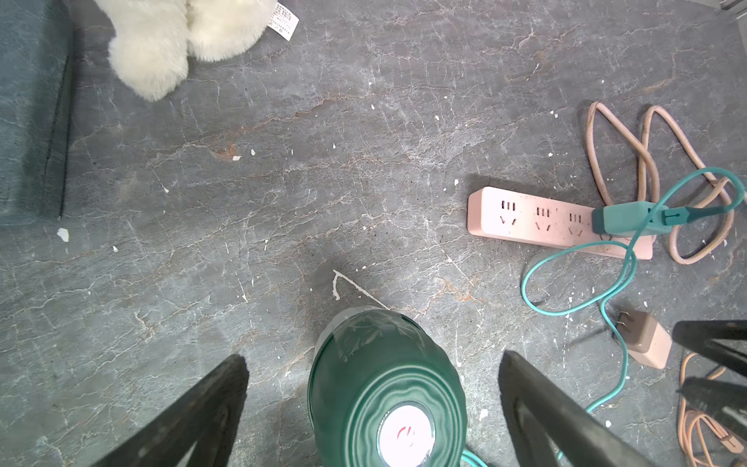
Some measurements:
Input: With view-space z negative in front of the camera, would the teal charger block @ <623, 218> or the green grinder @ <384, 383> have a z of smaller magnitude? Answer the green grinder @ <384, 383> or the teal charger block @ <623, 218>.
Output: the green grinder
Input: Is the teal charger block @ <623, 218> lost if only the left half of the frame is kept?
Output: yes
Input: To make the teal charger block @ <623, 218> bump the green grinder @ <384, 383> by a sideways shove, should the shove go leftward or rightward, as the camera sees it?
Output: leftward
